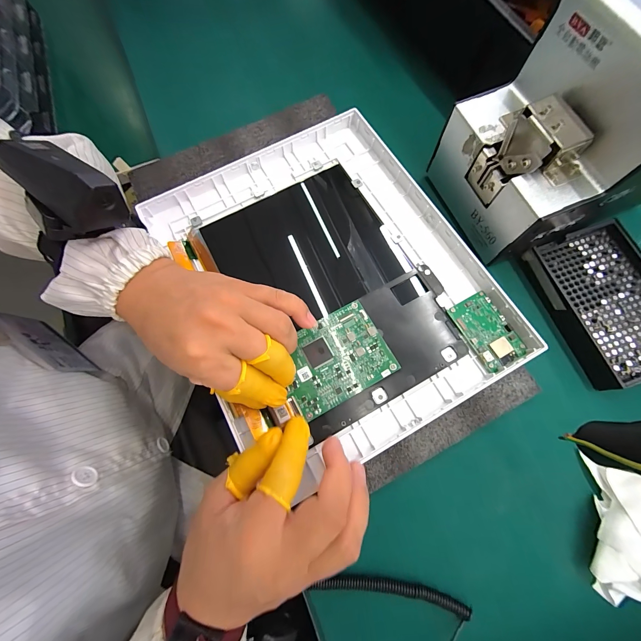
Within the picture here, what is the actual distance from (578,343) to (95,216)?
386 mm

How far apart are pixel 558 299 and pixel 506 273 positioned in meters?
0.05

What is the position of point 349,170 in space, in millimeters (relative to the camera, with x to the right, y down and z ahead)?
(31, -161, 304)

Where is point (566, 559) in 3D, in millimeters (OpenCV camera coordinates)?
(188, 183, 216)

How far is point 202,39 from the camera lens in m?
0.61

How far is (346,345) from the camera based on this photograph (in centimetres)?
23.9

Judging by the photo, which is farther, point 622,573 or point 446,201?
point 446,201

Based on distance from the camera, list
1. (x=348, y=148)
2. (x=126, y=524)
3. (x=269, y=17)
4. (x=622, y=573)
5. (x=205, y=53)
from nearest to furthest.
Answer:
(x=622, y=573)
(x=126, y=524)
(x=348, y=148)
(x=269, y=17)
(x=205, y=53)

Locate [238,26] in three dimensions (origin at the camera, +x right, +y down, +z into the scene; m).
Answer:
(-0.169, -0.609, 0.585)

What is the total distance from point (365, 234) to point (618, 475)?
1.00m

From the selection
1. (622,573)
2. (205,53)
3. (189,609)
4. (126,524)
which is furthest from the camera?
(205,53)

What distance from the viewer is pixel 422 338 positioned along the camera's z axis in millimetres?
242

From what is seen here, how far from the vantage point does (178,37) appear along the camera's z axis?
24.50 inches

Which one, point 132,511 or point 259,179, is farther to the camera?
point 259,179

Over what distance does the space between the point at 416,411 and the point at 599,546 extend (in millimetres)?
157

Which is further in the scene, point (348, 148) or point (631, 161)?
point (348, 148)

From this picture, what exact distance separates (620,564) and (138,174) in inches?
21.83

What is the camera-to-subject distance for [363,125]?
308mm

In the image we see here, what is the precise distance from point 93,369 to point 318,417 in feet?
0.88

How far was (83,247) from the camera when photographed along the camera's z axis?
18.9 cm

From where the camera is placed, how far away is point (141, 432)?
1.032 feet

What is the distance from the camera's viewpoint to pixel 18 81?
0.34 metres

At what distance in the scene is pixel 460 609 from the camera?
0.20 metres
